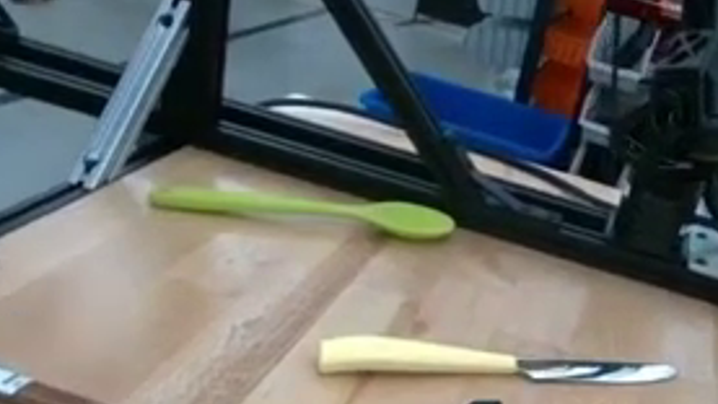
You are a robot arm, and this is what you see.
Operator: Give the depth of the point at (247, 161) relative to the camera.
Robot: Looks like 68.0 centimetres.
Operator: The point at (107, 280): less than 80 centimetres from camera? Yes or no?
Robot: Yes.
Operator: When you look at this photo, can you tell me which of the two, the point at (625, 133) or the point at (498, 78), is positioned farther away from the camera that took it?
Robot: I think the point at (498, 78).
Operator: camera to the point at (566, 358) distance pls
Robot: Estimated at 48.1 centimetres.
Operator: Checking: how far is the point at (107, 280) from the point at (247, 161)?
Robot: Looks like 20.3 centimetres.
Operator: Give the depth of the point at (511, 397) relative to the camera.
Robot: Approximately 44.0 centimetres.
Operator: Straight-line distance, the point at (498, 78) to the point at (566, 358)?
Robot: About 245.9 centimetres.
